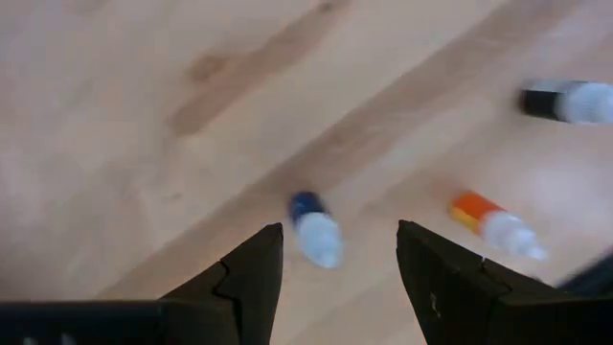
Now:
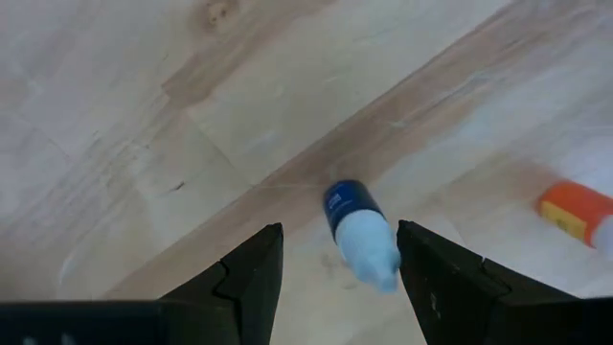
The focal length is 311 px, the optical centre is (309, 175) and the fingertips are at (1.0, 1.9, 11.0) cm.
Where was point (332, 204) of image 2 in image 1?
[294, 209]
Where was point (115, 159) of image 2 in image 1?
[123, 175]
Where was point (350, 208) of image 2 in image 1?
[309, 213]
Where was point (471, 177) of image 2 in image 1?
[398, 189]
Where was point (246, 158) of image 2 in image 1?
[228, 174]
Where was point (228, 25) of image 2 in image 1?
[217, 78]
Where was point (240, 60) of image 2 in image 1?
[226, 103]
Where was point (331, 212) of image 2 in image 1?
[294, 216]
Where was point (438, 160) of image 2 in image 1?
[373, 176]
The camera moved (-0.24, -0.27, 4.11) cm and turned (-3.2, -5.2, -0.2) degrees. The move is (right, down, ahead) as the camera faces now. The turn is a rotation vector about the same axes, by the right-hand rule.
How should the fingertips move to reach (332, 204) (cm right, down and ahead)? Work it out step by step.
Same point in image 1: (294, 209)
Lens distortion: small, but the shift is too small to rely on once the turn is undone
Depth ≈ 12.0 cm
Right of the camera = (x − centre x) × depth ÷ focal length = (332 − 309) × 12.0 ÷ 311 = 0.9 cm
Down from the camera = (y − centre y) × depth ÷ focal length = (204 − 175) × 12.0 ÷ 311 = 1.1 cm
From the fingertips = (right, down, depth) − fingertips = (0.9, 1.1, 12.0) − (1.0, 1.9, 11.0) = (-0.1, -0.8, 1.0) cm
Would the fingertips close on that exact spot? maybe
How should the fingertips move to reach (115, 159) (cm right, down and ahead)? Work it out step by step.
Same point in image 1: (123, 175)
Lens distortion: small
With the camera's turn undone = (123, 175) rotated by (3.2, 5.2, 0.2) degrees = (159, 157)
Shift in x = 159 − 115 = 44 px
Pixels from centre = 159 − 309 = -150 px
Depth = (focal length × move right − pixels from centre × move ahead) ÷ shift = (311 × (-0.24) − (-150) × 4.11) ÷ 44 = (-74.64 − (-616.5)) ÷ 44 = 541.86 ÷ 44 = 12.3 cm
Right of the camera = (x − centre x) × depth ÷ focal length = (115 − 309) × 12.3 ÷ 311 = -7.7 cm
Down from the camera = (y − centre y) × depth ÷ focal length = (159 − 175) × 12.3 ÷ 311 = -0.6 cm
From the fingertips = (right, down, depth) − fingertips = (-7.7, -0.6, 12.3) − (1.0, 1.9, 11.0) = (-8.7, -2.5, 1.3) cm
Would the fingertips close on that exact spot? no
